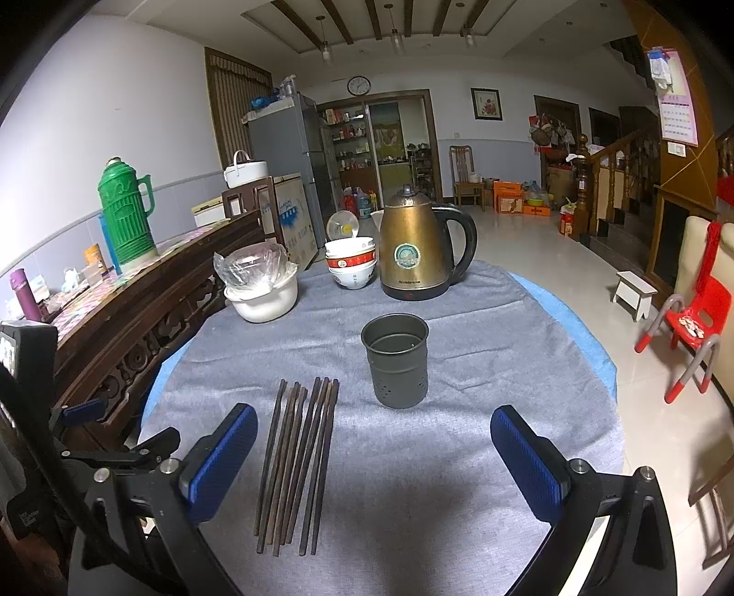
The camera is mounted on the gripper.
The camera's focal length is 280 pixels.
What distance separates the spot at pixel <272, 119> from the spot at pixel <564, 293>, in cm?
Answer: Best guess: 315.7 cm.
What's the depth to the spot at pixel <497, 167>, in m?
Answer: Somewhere near 3.814 m.
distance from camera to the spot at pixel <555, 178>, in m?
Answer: The spot at pixel <555, 178> sits about 3.495 m away.
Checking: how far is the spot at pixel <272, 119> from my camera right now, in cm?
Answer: I'd estimate 228.0 cm.
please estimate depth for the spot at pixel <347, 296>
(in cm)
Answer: The depth is 65.7 cm.
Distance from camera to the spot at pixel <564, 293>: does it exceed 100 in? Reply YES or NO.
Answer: NO
